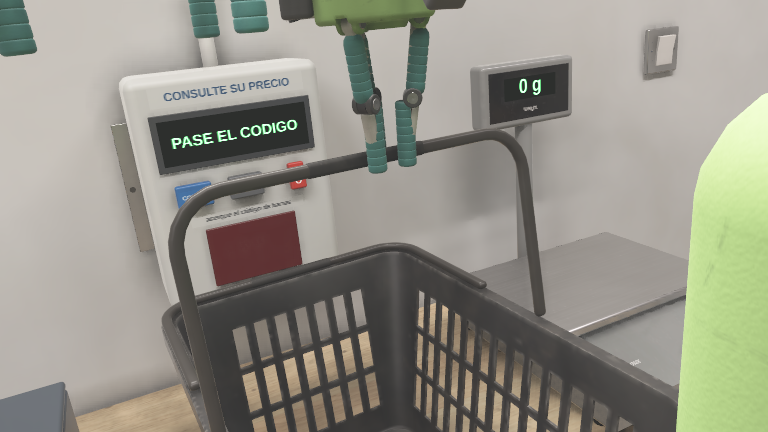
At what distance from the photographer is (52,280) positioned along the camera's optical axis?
0.79 meters

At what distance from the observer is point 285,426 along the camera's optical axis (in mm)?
781

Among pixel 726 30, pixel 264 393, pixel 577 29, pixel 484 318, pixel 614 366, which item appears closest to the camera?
pixel 614 366

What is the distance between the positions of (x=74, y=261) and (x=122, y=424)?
236mm

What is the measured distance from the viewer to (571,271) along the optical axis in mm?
910

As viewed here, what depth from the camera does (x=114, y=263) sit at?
2.695ft

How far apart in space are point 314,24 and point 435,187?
34.1cm

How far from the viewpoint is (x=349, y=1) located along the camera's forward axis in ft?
1.20

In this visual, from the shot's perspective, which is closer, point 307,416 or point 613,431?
point 613,431

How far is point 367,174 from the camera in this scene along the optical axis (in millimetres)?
961

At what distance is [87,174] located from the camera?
77.9 cm

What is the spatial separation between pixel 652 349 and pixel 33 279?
2.677 ft

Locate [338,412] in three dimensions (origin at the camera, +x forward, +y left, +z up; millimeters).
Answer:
(799, 62, -267)

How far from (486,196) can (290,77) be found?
0.47 metres

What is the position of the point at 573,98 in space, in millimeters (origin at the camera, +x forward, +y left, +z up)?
(1113, -358, 222)

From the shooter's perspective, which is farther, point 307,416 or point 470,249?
point 470,249

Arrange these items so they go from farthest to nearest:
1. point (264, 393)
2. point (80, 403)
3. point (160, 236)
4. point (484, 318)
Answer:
point (80, 403), point (160, 236), point (264, 393), point (484, 318)

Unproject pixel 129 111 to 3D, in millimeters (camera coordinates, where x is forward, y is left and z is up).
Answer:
(688, 298, 122)

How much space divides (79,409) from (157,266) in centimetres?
23.5

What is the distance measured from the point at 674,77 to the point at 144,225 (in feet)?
3.48

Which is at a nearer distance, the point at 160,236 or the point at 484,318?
the point at 484,318

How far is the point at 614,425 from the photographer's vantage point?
1.495 ft

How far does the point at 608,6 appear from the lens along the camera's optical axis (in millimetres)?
1096
